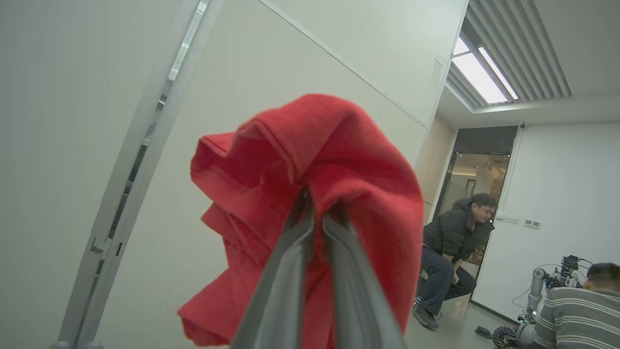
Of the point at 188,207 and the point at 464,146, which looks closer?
the point at 188,207

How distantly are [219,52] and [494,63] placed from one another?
2.791 metres

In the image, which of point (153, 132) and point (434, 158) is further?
point (434, 158)

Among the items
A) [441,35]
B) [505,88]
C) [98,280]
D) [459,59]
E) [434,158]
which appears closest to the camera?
[98,280]

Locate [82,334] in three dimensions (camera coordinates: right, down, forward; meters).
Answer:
(-0.557, 0.392, 0.549)

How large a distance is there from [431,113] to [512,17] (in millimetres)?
1640

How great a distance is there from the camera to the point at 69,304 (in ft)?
1.764

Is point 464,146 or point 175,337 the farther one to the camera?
point 464,146

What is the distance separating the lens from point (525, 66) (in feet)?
7.342

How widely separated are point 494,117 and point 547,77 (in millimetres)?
953

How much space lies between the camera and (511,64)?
89.47 inches

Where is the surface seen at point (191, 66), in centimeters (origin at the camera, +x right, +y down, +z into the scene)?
(-30.3, -27.7, 60.0)

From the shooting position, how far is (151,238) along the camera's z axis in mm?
609

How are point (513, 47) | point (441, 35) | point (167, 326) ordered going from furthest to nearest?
point (513, 47), point (441, 35), point (167, 326)

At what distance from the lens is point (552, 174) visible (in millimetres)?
2847

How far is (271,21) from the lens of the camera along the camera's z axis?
0.684 meters

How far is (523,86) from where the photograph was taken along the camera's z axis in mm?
2524

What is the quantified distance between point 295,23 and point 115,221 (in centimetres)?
73.8

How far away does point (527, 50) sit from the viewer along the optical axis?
2.066 m

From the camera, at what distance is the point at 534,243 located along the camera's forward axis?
9.213ft

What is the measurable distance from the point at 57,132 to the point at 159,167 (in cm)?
21.0

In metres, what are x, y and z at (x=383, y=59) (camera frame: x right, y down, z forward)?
(0.288, -0.444, 0.910)

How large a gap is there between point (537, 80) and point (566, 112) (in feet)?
2.393
